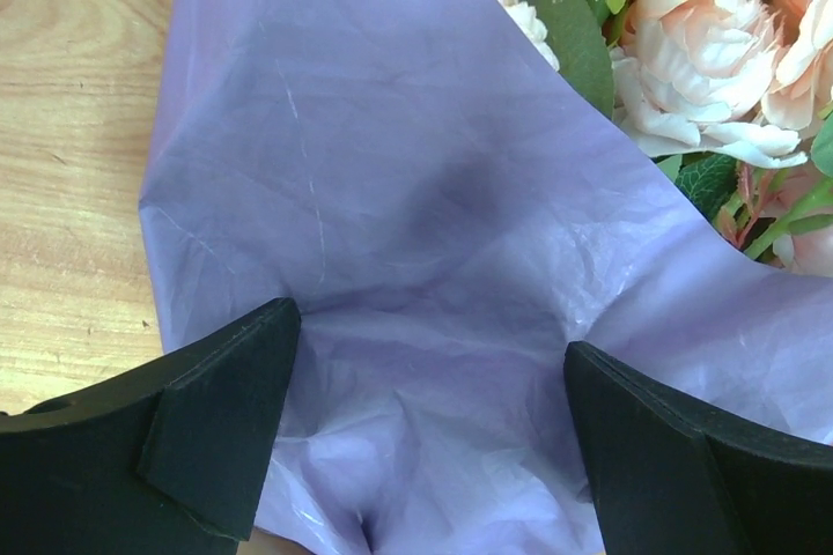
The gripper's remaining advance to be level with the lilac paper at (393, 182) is 0.028 metres.
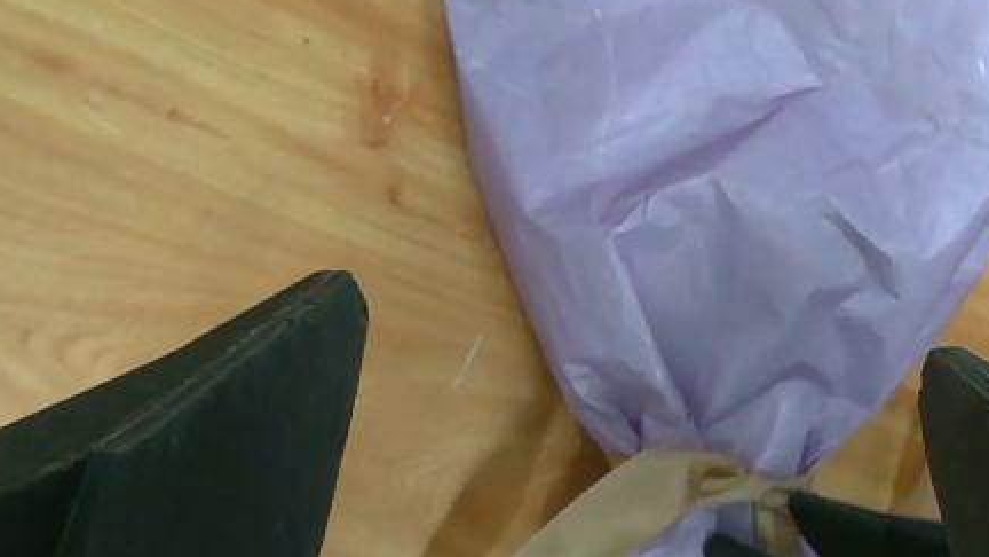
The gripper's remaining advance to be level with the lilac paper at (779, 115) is 0.168 metres.
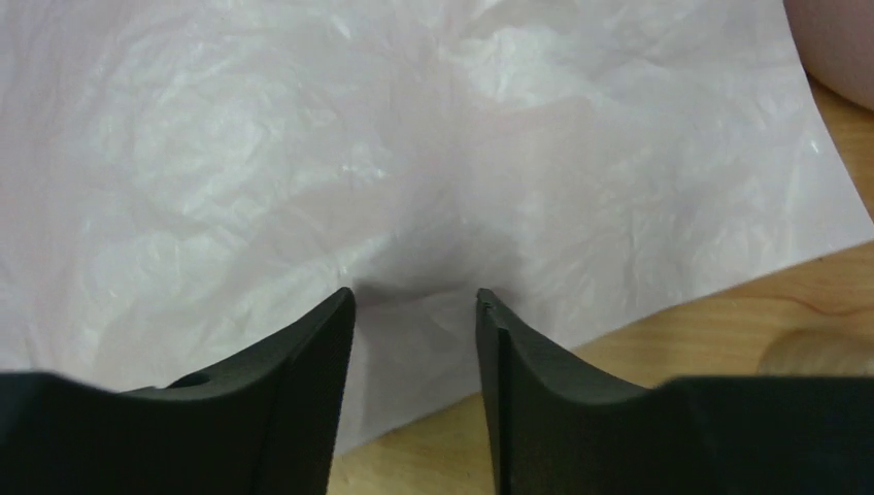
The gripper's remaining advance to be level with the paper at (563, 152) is 0.042 metres.
